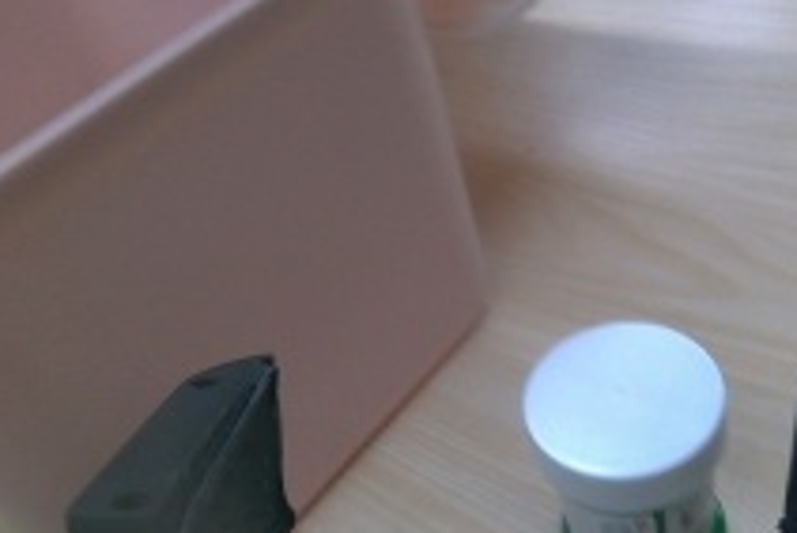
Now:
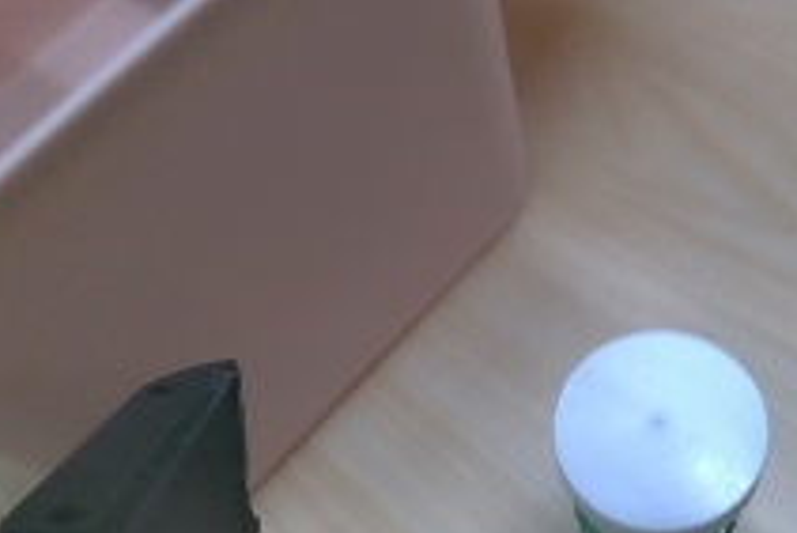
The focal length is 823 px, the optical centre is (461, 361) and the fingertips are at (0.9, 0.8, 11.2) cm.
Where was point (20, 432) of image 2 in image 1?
[18, 466]
